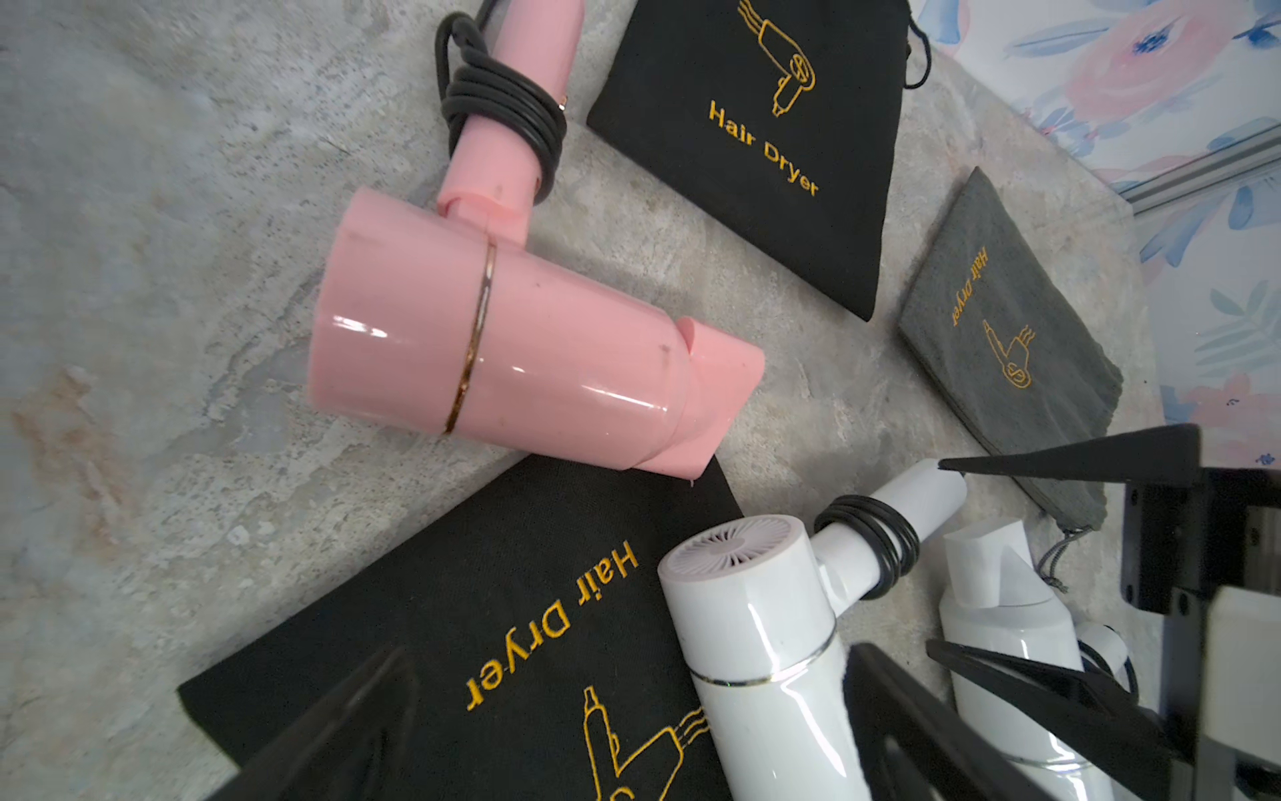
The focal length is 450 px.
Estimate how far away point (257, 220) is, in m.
0.166
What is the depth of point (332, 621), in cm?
16.0
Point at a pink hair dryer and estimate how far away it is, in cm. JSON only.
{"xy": [469, 340], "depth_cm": 13.1}
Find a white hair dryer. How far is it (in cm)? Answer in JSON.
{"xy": [758, 585], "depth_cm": 17.9}
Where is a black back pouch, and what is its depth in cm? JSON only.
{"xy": [749, 98], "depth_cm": 28.4}
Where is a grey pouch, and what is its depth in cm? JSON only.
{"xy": [998, 338], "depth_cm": 39.0}
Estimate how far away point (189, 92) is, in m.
0.163
